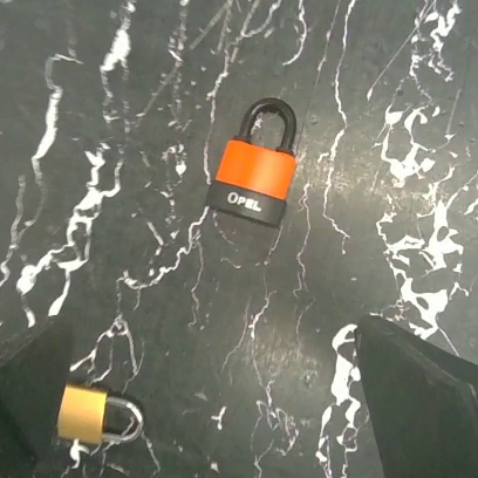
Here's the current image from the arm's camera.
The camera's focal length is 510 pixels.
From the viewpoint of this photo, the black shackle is 30cm away.
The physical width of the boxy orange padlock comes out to 4cm.
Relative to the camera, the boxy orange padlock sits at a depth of 29cm.
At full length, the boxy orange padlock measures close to 7cm.
